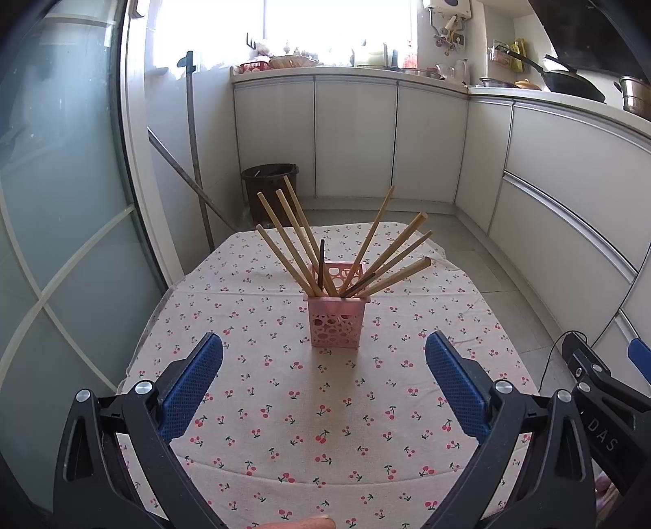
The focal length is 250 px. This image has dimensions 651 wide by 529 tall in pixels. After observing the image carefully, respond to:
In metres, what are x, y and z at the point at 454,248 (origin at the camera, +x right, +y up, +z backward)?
(0.608, 0.083, -1.070)

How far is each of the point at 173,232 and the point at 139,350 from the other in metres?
0.44

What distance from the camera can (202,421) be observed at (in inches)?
9.41

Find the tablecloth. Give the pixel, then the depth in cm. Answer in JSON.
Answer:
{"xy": [325, 407], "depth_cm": 27.0}

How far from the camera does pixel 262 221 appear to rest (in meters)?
1.09

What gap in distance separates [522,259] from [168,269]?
1.14 meters

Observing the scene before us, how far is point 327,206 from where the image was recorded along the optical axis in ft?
4.43

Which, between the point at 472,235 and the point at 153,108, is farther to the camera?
the point at 472,235

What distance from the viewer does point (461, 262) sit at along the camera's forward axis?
97.4 centimetres

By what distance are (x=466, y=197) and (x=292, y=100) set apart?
40.15 inches

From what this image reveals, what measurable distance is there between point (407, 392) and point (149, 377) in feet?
1.20

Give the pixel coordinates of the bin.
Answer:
(271,191)

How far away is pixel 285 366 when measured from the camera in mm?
318

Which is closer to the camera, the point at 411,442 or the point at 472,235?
the point at 411,442

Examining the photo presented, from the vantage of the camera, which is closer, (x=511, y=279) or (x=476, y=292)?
(x=476, y=292)

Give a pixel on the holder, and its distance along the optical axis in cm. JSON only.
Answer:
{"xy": [335, 321], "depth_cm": 31.1}

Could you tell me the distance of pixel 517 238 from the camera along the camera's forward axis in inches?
30.55

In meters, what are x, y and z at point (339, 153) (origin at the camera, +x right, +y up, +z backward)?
(0.071, 0.562, -1.169)

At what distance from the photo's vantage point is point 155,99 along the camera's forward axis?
443 mm

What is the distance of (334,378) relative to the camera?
0.30 meters
